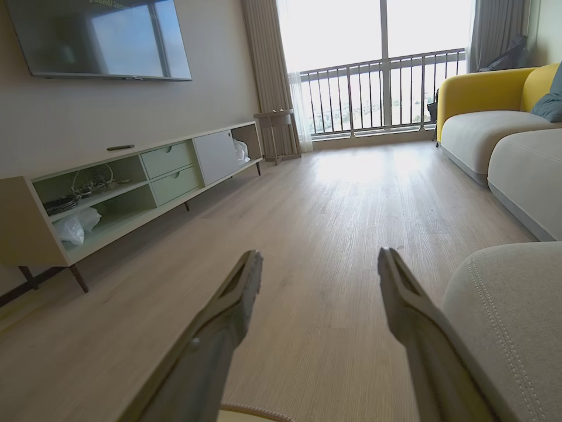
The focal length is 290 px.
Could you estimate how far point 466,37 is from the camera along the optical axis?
277.9 cm

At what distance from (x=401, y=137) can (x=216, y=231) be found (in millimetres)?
2460

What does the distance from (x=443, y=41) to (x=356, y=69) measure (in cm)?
96.1

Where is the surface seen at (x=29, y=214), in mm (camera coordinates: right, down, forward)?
(-878, 13, 1103)

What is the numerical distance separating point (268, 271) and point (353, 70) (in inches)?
114.73

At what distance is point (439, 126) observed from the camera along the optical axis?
2408mm

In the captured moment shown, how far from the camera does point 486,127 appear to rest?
1437 millimetres

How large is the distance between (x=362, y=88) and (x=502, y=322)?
11.151 feet

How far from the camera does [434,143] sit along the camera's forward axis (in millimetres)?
2772

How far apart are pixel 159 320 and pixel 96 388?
0.242 m

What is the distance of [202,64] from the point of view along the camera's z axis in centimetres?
250.6

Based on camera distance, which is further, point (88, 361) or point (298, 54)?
point (298, 54)

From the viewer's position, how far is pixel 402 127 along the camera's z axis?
3.238m

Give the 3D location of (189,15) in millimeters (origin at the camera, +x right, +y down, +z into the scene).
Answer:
(-726, -1570, 2394)

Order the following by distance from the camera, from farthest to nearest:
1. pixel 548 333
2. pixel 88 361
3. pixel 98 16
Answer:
1. pixel 98 16
2. pixel 88 361
3. pixel 548 333

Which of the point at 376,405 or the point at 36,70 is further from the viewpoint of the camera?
the point at 36,70

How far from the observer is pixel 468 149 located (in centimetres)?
158.2

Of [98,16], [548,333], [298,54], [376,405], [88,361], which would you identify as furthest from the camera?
[298,54]

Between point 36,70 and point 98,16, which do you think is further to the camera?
point 98,16

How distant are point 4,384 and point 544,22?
3783mm

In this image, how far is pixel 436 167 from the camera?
6.542 feet

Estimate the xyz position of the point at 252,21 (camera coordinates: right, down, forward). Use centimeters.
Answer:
(-30.3, -200.6, 310.2)

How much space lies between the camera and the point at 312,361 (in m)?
0.709
